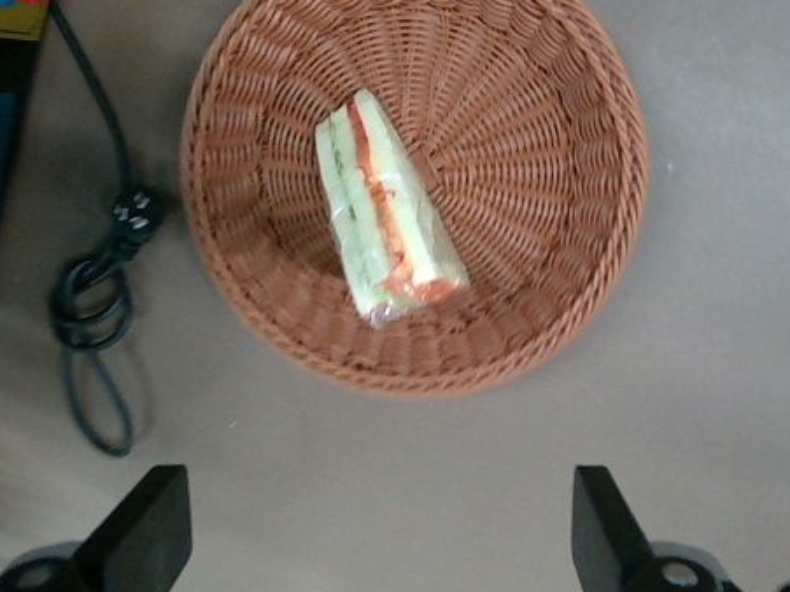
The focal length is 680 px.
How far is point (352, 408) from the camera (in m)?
0.53
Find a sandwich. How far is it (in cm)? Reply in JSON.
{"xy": [384, 225], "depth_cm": 38.5}
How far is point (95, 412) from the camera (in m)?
0.55
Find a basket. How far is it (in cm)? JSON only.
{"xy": [554, 76], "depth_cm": 43.9}
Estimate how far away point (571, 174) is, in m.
0.46
